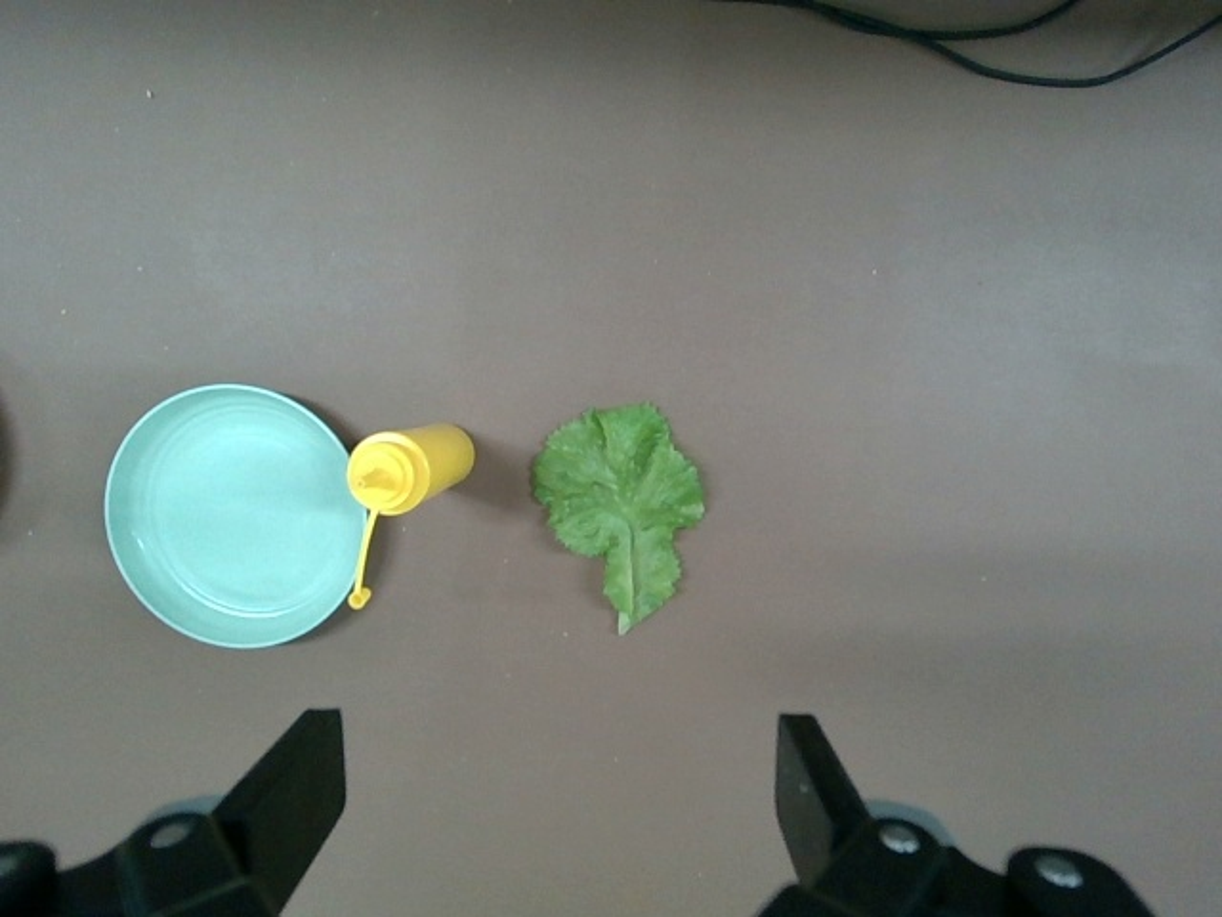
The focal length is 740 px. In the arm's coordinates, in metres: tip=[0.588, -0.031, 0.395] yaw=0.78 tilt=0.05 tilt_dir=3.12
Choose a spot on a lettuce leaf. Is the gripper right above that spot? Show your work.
Lettuce leaf: pixel (619, 488)
Where the gripper would land: (615, 501)
Offset right in the picture ≈ 0.003 m
Offset up in the picture ≈ 0.010 m
Picture right, in the arm's axes = (cos(yaw), sin(yaw)) = (cos(0.78), sin(0.78)) = (0.711, 0.703)
Picture up, in the arm's axes = (-sin(yaw), cos(yaw)) = (-0.703, 0.711)
Move = offset right × picture right + offset up × picture up = 0.003 × (0.711, 0.703) + 0.010 × (-0.703, 0.711) = (-0.005, 0.009) m
Goal = tip + move = (0.588, -0.031) + (-0.005, 0.009) = (0.583, -0.022) m
Length of the move = √((-0.005)² + 0.009²) = 0.010 m
Lined up (within 0.02 m)? 0.010 < 0.02, so yes
